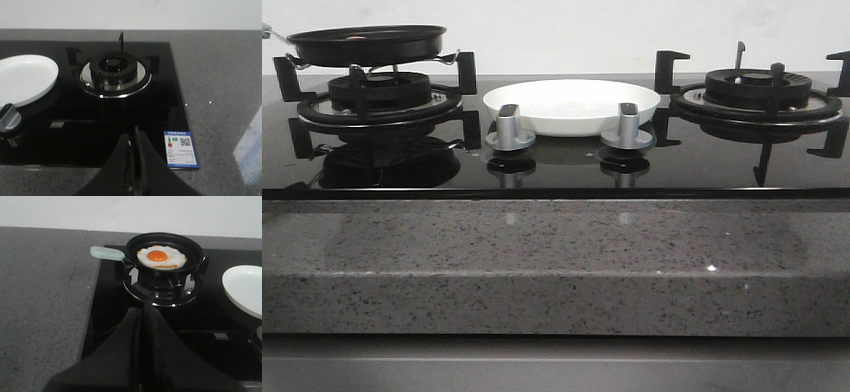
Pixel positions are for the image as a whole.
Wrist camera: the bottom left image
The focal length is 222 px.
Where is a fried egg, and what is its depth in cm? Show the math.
Location: (162, 257)
Edge pixels: (137, 255), (187, 259)
Apparent span = sqrt((187 - 137)^2 + (259 - 255)^2) = 50 px
True span ≈ 10.6 cm
Distance = focal length * true span / apparent span = 222 * 10.6 / 50 = 47.1 cm
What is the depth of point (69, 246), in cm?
62.2
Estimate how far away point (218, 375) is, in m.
0.060
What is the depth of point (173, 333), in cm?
9.0
